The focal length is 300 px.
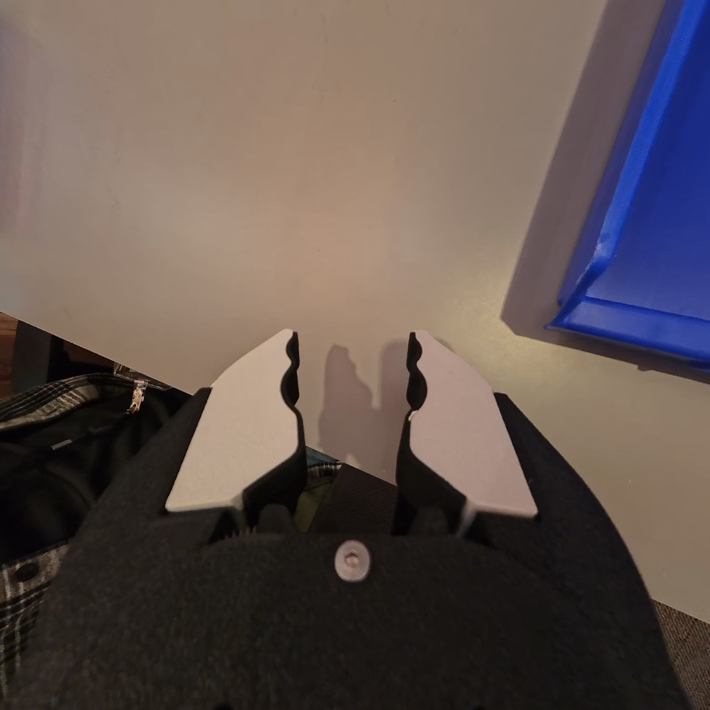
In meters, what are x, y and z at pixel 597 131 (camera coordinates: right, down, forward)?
(0.140, -0.129, 0.172)

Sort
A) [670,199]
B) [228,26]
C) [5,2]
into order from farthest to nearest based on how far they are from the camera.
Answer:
[5,2], [228,26], [670,199]

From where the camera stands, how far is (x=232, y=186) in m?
0.27

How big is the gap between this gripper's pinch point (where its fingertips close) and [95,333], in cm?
35.4

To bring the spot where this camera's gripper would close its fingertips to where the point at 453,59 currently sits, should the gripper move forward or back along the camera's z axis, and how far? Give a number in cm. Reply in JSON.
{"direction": "forward", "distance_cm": 5.4}

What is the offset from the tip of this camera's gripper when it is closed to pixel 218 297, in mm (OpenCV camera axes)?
(-126, -44, 131)

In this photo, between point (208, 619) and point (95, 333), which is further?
point (95, 333)

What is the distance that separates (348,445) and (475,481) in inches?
6.95

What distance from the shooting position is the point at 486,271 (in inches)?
7.70

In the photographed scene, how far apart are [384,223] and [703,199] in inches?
6.81

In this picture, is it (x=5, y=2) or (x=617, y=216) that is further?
(x=5, y=2)

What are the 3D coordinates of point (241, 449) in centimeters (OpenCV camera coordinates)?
(-2.7, 2.3, 7.2)

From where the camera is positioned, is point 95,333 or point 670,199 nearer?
point 670,199

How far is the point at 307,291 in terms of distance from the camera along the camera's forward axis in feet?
0.80

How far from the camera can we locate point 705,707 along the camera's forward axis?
2.382 ft

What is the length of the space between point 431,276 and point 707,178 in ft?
0.48

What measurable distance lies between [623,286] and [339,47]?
0.854 ft

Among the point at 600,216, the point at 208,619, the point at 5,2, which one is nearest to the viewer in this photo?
the point at 208,619

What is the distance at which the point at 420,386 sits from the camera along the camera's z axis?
0.315 feet

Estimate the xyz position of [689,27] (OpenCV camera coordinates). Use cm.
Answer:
(9.3, -9.1, 8.3)

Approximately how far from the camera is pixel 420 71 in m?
0.21

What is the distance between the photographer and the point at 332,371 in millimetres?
237

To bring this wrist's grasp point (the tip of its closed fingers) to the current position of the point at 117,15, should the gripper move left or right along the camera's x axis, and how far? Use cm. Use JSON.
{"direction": "left", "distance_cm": 24.6}

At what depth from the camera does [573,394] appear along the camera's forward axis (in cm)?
18.1

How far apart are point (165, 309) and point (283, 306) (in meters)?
0.14

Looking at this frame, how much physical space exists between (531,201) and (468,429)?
0.576 feet

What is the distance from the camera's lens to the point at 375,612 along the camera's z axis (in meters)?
0.04
